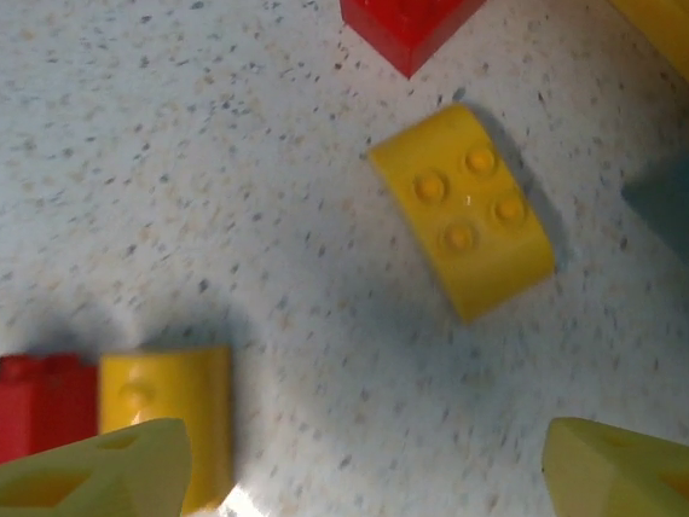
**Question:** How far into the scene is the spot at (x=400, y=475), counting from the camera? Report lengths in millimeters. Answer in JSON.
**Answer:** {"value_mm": 147}

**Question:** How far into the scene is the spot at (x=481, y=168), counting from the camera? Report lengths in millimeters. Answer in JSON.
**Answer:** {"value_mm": 132}

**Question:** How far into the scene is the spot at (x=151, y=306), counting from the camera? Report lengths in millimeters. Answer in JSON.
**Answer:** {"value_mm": 158}

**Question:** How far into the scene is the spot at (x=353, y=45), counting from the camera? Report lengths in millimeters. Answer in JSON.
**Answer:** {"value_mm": 159}

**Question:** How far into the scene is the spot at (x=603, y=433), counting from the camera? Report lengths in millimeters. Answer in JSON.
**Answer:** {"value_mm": 79}

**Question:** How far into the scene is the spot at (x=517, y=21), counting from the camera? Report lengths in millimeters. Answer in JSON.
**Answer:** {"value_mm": 155}

